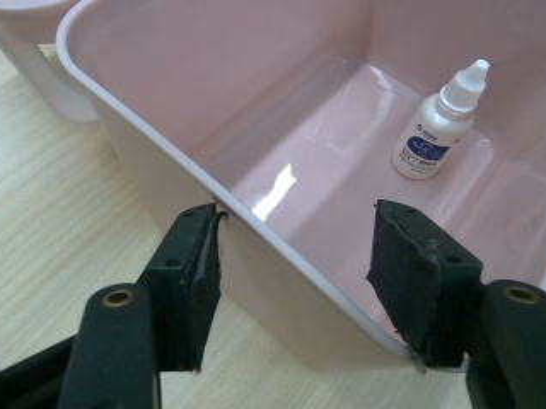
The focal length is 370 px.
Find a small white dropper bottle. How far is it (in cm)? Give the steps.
Pixel: (434, 128)
Edge pixels: (401, 173), (487, 62)
Apparent span = sqrt((487 - 401)**2 + (173 - 62)**2) = 140 px
Physical span ~ 8.0 cm
Depth = focal length * physical span / apparent span = 370 * 8.0 / 140 = 21.1 cm
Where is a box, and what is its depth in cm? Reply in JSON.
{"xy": [162, 94], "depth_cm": 19.3}
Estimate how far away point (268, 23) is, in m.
0.219
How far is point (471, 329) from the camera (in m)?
0.070
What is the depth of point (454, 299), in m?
0.071
